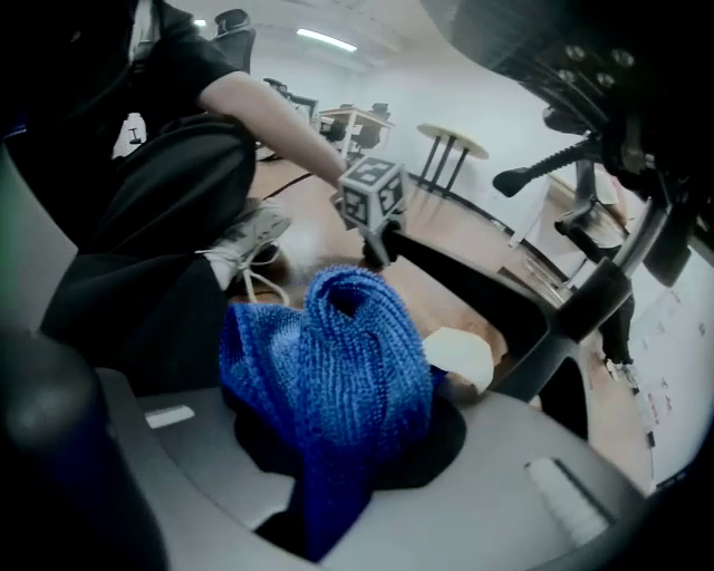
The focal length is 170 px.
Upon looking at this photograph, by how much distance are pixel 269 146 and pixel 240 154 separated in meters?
0.075

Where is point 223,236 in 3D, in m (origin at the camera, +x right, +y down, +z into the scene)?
(-0.199, -0.067, 0.218)

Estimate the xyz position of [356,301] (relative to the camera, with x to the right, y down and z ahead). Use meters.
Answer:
(0.001, 0.009, 0.074)

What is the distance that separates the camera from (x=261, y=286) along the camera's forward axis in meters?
0.264

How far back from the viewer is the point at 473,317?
0.344 m

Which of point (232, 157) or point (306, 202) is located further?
point (306, 202)

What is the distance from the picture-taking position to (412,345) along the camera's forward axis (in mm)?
60

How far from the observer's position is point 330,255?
382mm

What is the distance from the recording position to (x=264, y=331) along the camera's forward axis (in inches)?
2.55

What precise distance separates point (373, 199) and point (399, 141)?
3.177 m

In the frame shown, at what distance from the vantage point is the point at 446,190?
2149mm

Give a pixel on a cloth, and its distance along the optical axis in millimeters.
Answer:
[335,357], 60 millimeters

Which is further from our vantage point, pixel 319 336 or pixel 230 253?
pixel 230 253

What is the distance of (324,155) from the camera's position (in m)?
0.240

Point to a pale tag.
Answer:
(456,357)

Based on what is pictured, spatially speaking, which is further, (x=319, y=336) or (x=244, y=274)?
(x=244, y=274)

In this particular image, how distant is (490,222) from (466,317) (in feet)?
7.614

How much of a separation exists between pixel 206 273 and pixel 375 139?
135.48 inches

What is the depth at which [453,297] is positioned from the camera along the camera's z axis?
1.250 feet
